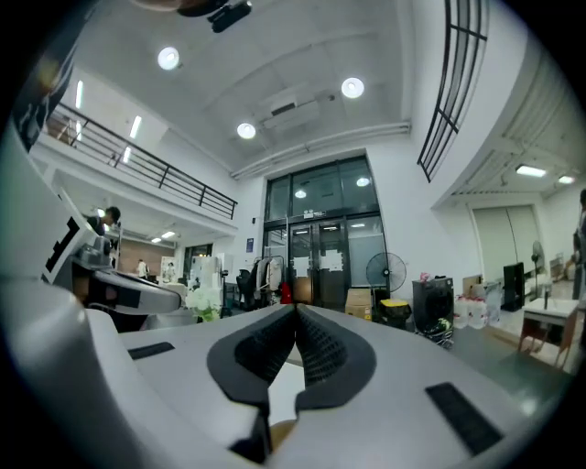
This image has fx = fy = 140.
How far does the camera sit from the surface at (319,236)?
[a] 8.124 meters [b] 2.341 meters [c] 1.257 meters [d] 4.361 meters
[d]
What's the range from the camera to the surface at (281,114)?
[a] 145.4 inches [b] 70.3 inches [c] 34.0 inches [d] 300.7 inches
[a]
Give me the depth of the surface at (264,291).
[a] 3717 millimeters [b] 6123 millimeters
[a]
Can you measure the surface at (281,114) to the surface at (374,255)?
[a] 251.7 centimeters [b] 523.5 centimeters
[b]
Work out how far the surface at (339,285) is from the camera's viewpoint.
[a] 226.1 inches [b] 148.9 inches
[b]
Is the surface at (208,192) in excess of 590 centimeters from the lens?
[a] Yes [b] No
[b]
